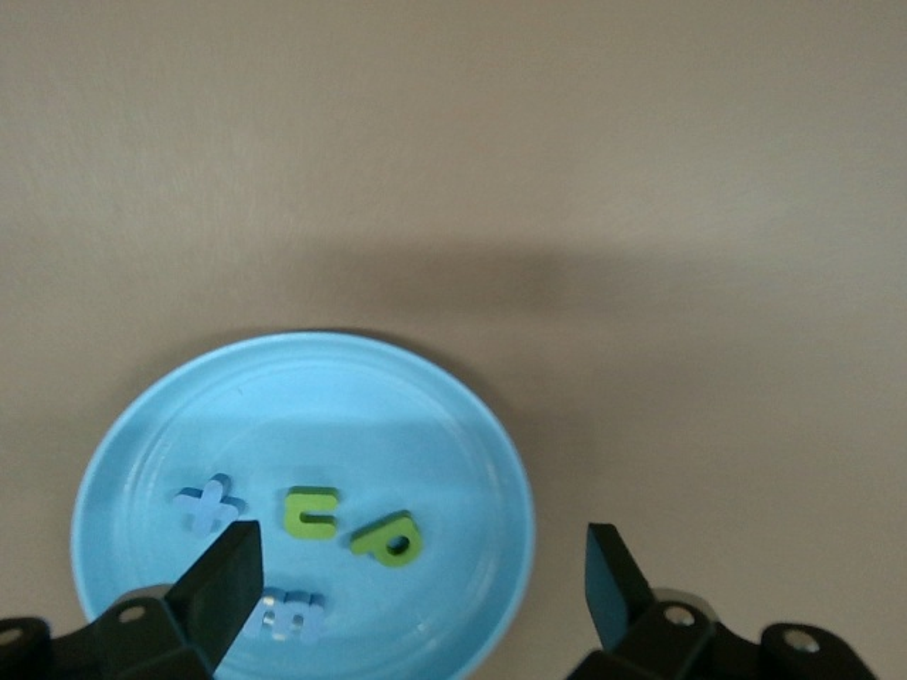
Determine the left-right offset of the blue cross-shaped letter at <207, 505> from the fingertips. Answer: 10.5 centimeters left.
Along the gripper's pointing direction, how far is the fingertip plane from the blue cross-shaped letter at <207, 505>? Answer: 8.5 centimeters.
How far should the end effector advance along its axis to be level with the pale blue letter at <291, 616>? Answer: 9.5 centimeters.
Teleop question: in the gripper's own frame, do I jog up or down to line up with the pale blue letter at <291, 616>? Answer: Down.
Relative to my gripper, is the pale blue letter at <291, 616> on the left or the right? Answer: Left.
